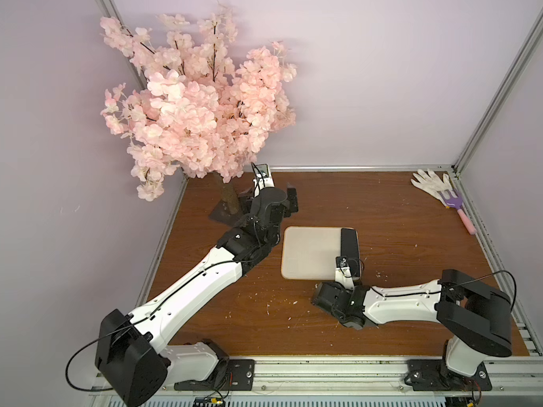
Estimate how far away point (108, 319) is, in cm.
41.8
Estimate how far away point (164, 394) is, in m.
0.73
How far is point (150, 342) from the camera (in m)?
0.41
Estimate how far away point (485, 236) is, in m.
1.07
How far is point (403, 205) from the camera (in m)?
1.11
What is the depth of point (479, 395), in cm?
70.4
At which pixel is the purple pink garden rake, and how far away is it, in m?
(455, 201), 1.111 m
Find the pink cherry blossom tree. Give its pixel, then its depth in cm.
(196, 99), 55.8 cm
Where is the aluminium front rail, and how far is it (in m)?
(276, 374), 0.767 m
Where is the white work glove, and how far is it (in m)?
(428, 183), 1.179 m
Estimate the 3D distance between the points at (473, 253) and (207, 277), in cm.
89.5
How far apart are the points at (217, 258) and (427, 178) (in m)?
0.97
